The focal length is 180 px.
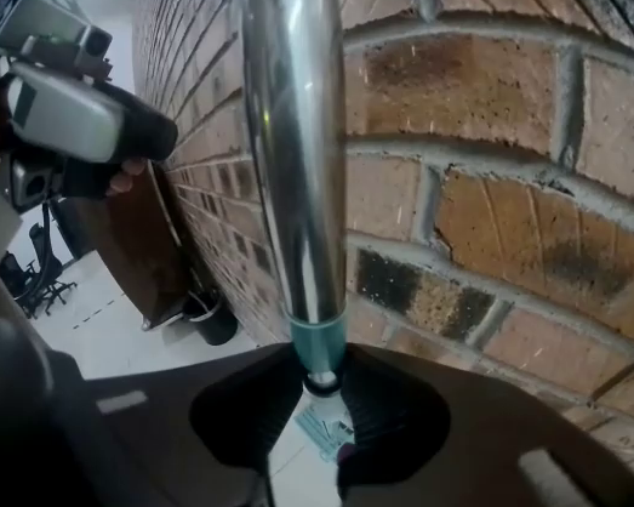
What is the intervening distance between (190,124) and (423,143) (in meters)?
0.401

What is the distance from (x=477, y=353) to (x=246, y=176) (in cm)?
27.5

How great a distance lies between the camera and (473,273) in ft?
0.262

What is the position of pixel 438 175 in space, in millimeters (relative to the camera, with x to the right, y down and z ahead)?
(58, -38, 74)

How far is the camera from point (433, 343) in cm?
12.0

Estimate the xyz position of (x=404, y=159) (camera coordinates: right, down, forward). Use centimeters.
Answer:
(4.4, -4.8, 8.2)

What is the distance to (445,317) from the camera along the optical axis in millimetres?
103

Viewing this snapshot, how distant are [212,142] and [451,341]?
36.2cm

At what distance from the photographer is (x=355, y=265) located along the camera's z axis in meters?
0.142

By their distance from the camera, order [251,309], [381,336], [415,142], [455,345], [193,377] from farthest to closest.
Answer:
[251,309], [381,336], [455,345], [415,142], [193,377]

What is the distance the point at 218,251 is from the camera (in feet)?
1.745

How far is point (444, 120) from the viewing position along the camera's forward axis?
2.35 inches

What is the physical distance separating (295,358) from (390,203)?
0.100m

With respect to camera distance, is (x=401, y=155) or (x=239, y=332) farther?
(x=239, y=332)

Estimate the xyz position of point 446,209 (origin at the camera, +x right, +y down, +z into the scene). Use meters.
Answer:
(0.064, -0.022, 0.078)

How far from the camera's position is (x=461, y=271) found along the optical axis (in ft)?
0.278

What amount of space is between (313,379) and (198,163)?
0.422m

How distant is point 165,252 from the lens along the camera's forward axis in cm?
83.2

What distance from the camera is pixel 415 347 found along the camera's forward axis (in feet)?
0.447

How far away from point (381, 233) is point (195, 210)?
630mm

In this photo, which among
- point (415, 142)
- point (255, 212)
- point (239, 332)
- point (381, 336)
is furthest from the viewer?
point (239, 332)

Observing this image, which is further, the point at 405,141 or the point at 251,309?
the point at 251,309

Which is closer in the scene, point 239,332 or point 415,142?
point 415,142
